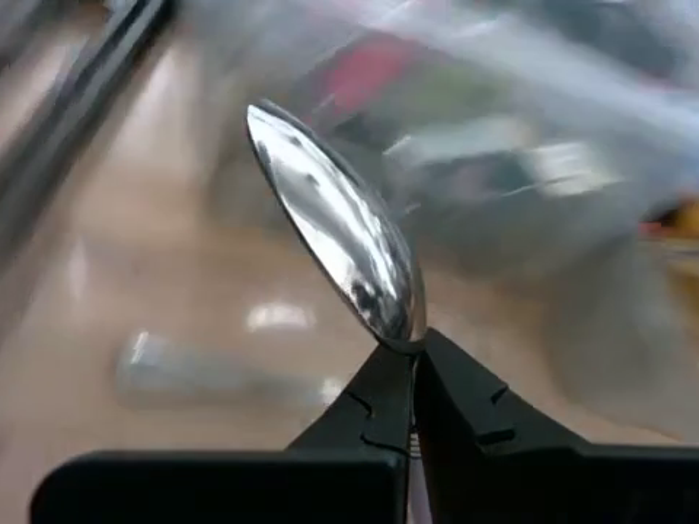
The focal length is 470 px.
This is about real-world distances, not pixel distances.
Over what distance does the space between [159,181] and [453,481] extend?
0.226 m

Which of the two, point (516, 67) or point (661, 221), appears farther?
point (661, 221)

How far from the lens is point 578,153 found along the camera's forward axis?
205mm

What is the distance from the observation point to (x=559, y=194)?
23.1 centimetres

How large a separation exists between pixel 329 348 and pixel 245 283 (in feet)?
0.173

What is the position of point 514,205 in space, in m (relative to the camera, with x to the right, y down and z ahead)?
(0.086, -0.029, 0.242)

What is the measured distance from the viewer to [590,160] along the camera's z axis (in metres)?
0.210

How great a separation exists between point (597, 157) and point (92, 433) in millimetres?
239

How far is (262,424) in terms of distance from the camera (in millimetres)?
203

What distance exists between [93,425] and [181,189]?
0.400ft

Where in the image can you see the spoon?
(337, 219)

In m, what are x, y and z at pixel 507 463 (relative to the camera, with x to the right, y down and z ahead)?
(0.017, 0.022, 0.050)

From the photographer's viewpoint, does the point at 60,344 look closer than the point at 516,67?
No

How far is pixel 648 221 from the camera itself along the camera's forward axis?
0.231m

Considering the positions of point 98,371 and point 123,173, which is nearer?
point 98,371

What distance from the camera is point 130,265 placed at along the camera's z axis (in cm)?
22.1

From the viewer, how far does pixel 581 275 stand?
26.4 cm

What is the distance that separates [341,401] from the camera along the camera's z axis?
7.1 cm
